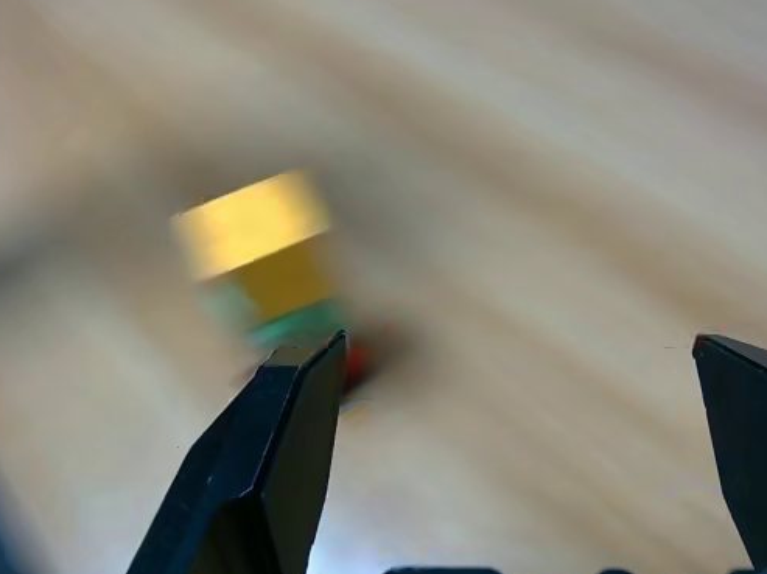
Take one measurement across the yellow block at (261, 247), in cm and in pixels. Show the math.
Actual span ≈ 5.4 cm
Edge pixels: (239, 189), (286, 313)
Span in the image = √((286 - 239)² + (313 - 189)²) = 133 px
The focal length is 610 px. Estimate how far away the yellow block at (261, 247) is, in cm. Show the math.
Depth = focal length × actual span / span in the image = 610 × 5.4 / 133 = 24.8 cm
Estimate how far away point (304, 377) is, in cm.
10.2
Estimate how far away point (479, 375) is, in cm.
32.7
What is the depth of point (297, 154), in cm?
44.2
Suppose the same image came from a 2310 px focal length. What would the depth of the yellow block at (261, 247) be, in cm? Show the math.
Depth = focal length × actual span / span in the image = 2310 × 5.4 / 133 = 93.8 cm
